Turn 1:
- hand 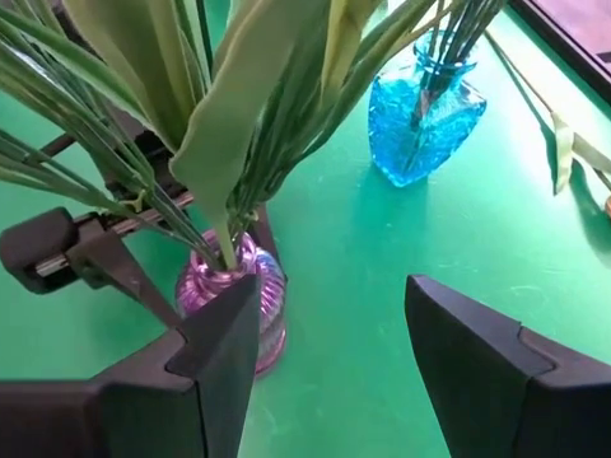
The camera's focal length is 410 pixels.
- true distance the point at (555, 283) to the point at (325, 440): 8.9 inches
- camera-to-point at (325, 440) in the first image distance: 10.4 inches
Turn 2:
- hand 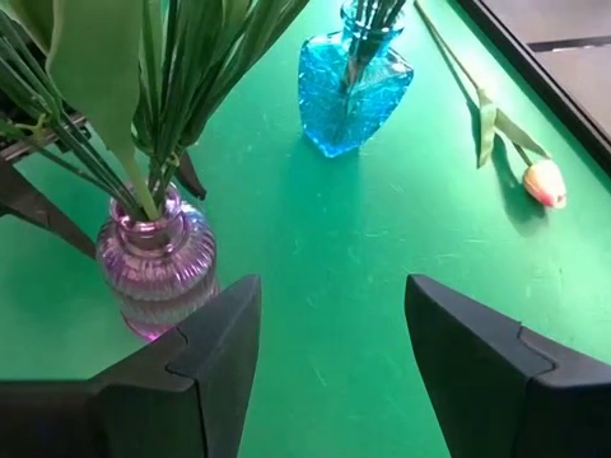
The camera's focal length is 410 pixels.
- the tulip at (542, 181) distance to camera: 14.8 inches
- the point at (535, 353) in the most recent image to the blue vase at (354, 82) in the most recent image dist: 10.6 inches
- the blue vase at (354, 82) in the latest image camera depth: 11.9 inches
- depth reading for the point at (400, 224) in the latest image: 14.0 inches
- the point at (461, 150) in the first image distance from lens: 16.3 inches
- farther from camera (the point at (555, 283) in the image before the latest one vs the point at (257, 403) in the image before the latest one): the point at (555, 283) in the image before the latest one
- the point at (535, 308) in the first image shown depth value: 12.8 inches
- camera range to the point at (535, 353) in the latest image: 2.6 inches
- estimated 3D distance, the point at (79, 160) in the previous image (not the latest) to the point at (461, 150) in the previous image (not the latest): 14.4 inches
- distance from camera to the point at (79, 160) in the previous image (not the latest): 14.6 inches
